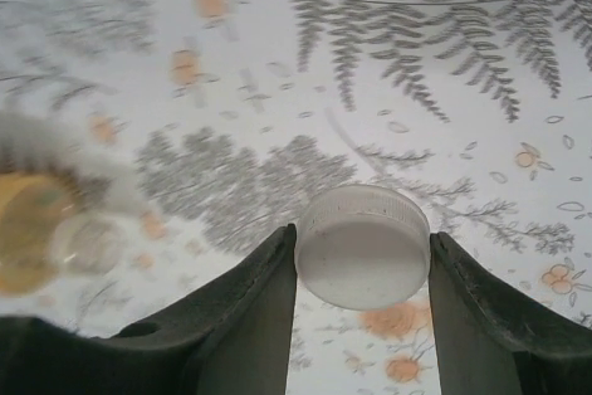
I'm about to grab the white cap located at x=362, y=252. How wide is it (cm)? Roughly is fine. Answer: 4 centimetres
